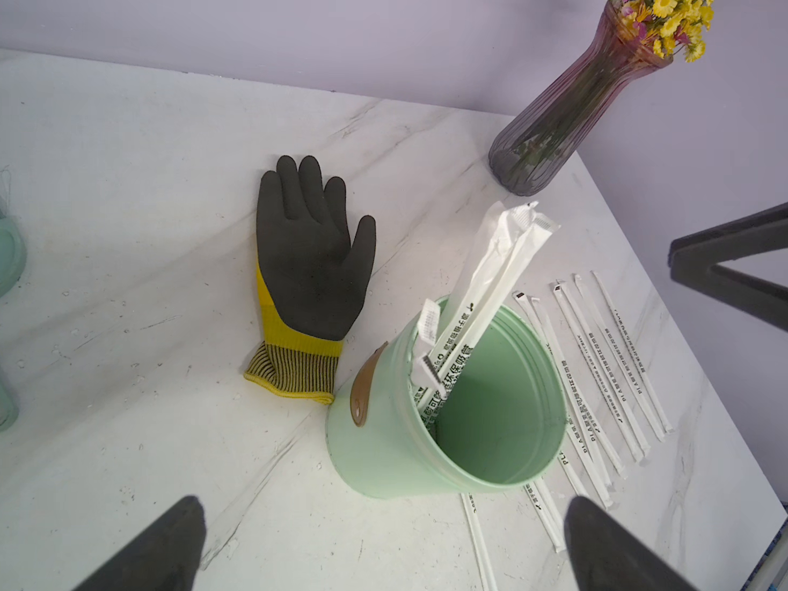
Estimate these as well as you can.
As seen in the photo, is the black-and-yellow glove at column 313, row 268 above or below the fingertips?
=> Above
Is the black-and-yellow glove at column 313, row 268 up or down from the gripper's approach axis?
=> Down
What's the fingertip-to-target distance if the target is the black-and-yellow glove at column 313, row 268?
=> Roughly 273 millimetres
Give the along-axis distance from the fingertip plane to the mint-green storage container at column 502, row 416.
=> Roughly 133 millimetres
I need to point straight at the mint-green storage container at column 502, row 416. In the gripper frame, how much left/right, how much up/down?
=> 80 millimetres to the right, then 87 millimetres down
